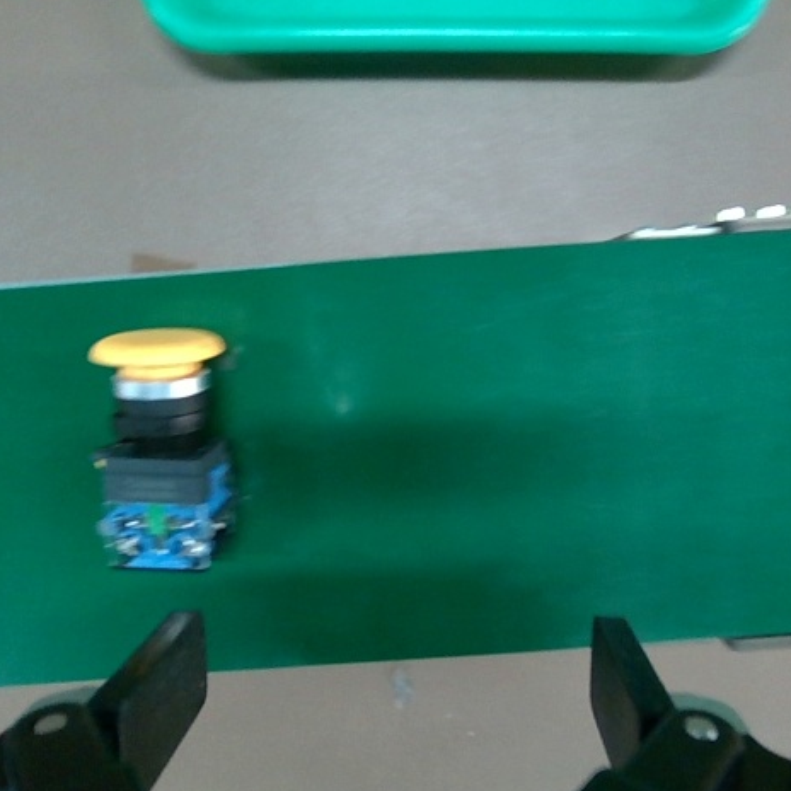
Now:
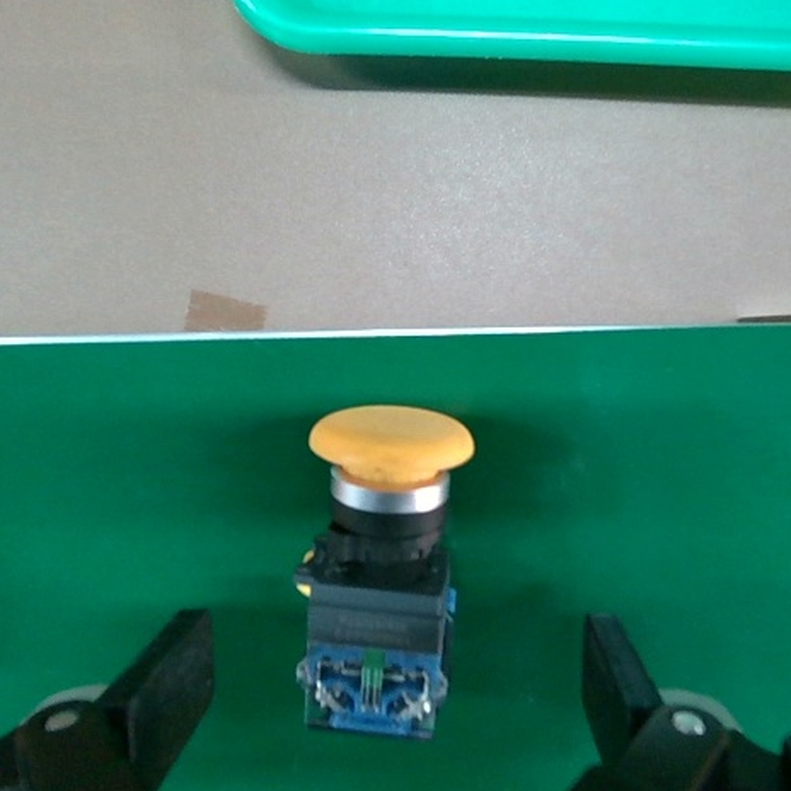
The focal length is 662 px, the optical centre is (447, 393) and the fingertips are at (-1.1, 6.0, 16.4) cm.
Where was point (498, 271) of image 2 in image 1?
[383, 225]
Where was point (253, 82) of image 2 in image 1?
[172, 78]
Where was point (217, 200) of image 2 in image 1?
[147, 176]
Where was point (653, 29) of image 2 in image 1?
[486, 23]
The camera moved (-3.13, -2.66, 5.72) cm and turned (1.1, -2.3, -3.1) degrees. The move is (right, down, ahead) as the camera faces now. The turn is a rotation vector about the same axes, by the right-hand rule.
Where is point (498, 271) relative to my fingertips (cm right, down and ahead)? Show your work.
Match in image 1: (383, 225)
Lens distortion: small
Corrected for the turn = (383, 225) rotated by (-1.1, 2.3, 3.1) degrees = (419, 236)
Disparity in x = 419 - 498 = -79 px
Pixels from centre = 419 - 447 = -28 px
Depth = (focal length · move right - pixels from centre · move ahead) / disparity = (662 · (-3.13) - (-28) · 5.72) / (-79) = (-2072.06 - (-160.16)) / (-79) = -1911.9 / (-79) = 24.2 cm
Right of the camera = (x - centre x) · depth / focal length = (498 - 447) · 24.2 / 662 = 1.9 cm
Down from the camera = (y - centre y) · depth / focal length = (271 - 393) · 24.2 / 662 = -4.5 cm
From the fingertips = (right, down, depth) - fingertips = (1.9, -4.5, 24.2) - (-1.1, 6.0, 16.4) = (3.0, -10.5, 7.8) cm
Between the fingers? no
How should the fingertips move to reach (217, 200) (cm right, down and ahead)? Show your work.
Match in image 1: (147, 176)
Lens distortion: small
Corrected for the turn = (147, 176) rotated by (-1.1, 2.3, 3.1) degrees = (192, 179)
Disparity in x = 192 - 217 = -25 px
Pixels from centre = 192 - 447 = -255 px
Depth = (focal length · move right - pixels from centre · move ahead) / disparity = (662 · (-3.13) - (-255) · 5.72) / (-25) = (-2072.06 - (-1458.6)) / (-25) = -613.46 / (-25) = 24.5 cm
Right of the camera = (x - centre x) · depth / focal length = (217 - 447) · 24.5 / 662 = -8.5 cm
Down from the camera = (y - centre y) · depth / focal length = (200 - 393) · 24.5 / 662 = -7.1 cm
From the fingertips = (right, down, depth) - fingertips = (-8.5, -7.1, 24.5) - (-1.1, 6.0, 16.4) = (-7.4, -13.1, 8.1) cm
Between the fingers? no
